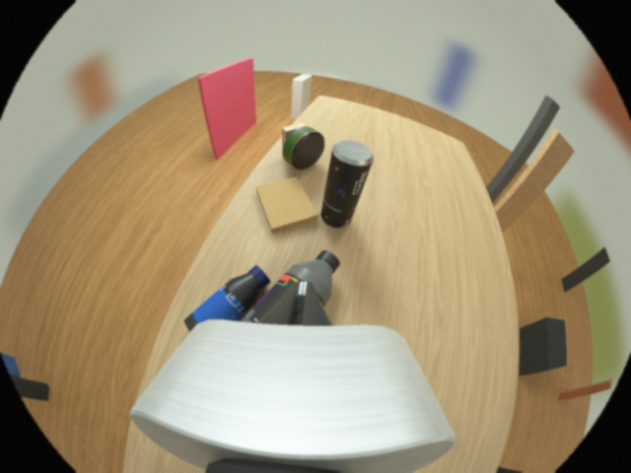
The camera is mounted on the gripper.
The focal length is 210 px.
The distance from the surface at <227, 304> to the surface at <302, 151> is 29 cm.
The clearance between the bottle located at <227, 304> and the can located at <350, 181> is 13 cm.
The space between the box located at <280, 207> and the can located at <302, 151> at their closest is 2 cm.
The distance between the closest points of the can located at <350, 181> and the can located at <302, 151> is 10 cm.
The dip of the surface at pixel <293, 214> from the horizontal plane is 0 degrees.
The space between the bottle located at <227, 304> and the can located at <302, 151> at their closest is 21 cm.
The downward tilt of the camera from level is 56 degrees.
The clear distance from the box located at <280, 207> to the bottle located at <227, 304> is 7 cm.
